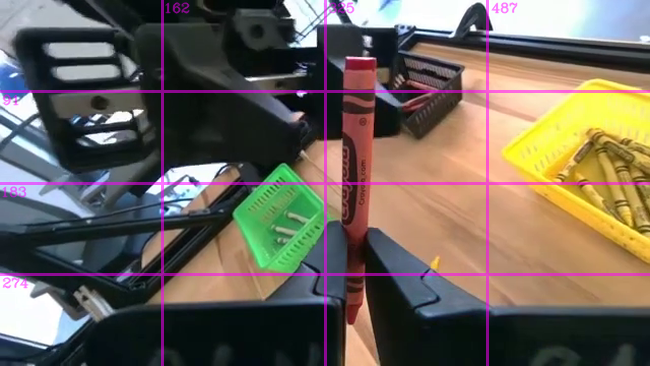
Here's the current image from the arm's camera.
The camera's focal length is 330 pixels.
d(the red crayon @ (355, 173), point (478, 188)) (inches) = 12.8
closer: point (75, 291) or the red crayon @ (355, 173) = red crayon @ (355, 173)
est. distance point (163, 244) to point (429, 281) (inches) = 28.2
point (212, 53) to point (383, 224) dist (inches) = 12.8
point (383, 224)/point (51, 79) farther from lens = point (383, 224)
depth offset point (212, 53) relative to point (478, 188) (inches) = -9.5
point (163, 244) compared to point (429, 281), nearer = point (429, 281)
